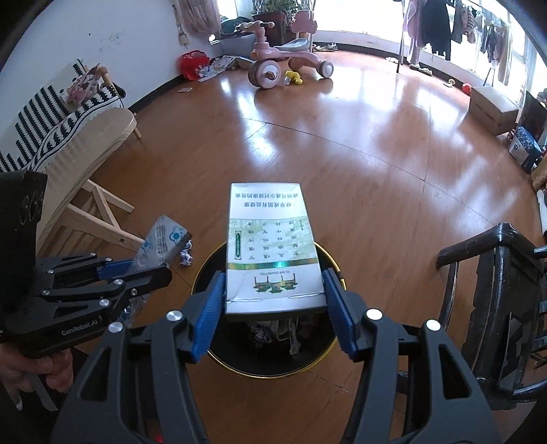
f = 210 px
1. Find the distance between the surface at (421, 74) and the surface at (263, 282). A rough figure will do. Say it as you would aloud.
two hundred eighty-four centimetres
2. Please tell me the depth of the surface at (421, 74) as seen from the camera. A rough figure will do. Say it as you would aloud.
one hundred fifty-one centimetres
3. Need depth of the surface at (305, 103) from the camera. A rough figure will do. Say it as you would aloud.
one hundred nine centimetres
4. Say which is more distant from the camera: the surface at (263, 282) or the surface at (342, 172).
the surface at (342, 172)
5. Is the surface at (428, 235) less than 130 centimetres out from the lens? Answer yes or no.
yes
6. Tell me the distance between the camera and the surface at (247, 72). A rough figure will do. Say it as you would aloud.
one hundred fifty-seven centimetres
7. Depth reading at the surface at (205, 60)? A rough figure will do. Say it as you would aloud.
one hundred sixty-three centimetres
